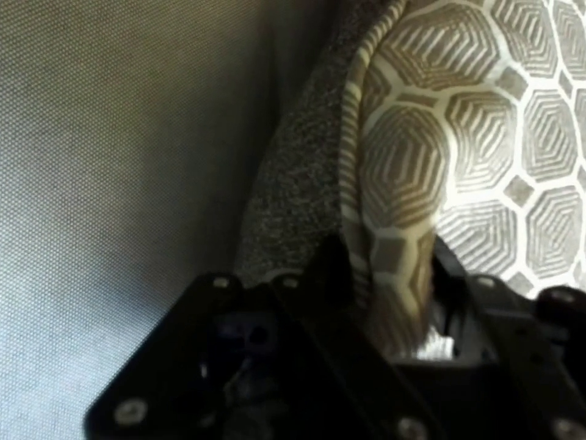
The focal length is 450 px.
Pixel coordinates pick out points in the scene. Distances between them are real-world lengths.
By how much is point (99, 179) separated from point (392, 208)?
0.419 feet

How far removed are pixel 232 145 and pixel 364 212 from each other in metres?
0.133

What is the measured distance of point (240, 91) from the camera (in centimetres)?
25.3

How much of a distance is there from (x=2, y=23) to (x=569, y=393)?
0.647 ft

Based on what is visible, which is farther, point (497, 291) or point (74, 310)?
point (74, 310)

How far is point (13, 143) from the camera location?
165 mm

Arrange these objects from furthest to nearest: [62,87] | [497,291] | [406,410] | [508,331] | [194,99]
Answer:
[194,99] > [62,87] > [497,291] > [508,331] > [406,410]

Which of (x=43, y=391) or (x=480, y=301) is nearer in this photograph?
(x=480, y=301)

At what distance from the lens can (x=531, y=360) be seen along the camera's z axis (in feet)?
0.289

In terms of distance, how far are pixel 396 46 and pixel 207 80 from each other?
0.365ft

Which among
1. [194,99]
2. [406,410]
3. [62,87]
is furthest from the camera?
[194,99]

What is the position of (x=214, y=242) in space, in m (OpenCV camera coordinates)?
(-0.044, 0.012, 0.249)

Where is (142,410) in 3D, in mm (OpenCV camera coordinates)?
(-27, 34, 79)

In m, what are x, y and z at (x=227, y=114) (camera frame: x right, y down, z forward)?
(-0.036, -0.058, 0.247)

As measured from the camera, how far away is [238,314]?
10.8 centimetres

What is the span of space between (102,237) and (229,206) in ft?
0.256

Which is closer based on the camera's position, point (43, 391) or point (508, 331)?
point (508, 331)

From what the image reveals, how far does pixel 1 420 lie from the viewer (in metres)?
0.172

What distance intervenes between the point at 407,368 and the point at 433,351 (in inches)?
1.75

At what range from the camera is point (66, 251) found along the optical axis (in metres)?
0.185

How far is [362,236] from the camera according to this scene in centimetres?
13.8

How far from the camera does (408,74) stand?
0.155 metres

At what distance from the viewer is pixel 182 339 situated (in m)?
0.098
